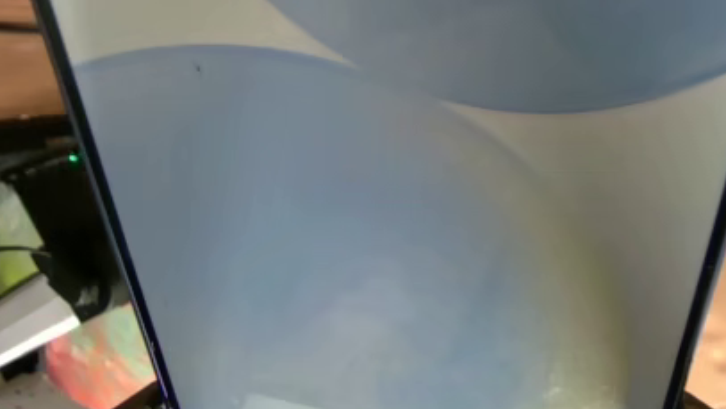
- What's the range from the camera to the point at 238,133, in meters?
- The point at 238,133 sits about 0.067 m away.
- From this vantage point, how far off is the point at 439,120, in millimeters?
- I'd estimate 63 mm.
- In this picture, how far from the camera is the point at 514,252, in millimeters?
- I'd say 70 mm.
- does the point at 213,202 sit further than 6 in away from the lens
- no
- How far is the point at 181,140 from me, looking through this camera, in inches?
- Roughly 2.7 in.
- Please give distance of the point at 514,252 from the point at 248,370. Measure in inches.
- I'd say 1.6 in.
